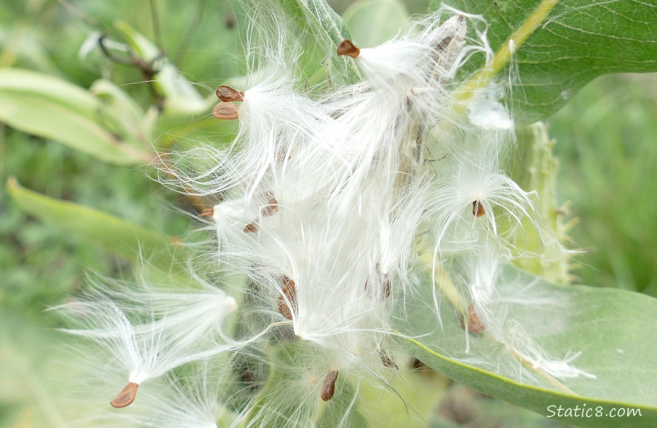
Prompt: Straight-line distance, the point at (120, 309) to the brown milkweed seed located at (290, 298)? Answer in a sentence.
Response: I get 4.8 cm.

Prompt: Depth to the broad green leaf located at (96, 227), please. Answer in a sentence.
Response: I'd say 19.8 cm.

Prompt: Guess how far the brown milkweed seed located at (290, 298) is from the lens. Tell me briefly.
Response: Close to 13.4 cm.

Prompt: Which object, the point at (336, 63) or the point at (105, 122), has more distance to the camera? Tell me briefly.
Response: Looks like the point at (105, 122).

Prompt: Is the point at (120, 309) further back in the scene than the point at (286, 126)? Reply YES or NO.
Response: YES.

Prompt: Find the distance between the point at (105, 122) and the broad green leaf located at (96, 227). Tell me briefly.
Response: Roughly 4.5 cm in a straight line.

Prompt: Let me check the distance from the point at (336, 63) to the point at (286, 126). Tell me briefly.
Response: About 1.5 cm, straight-line.

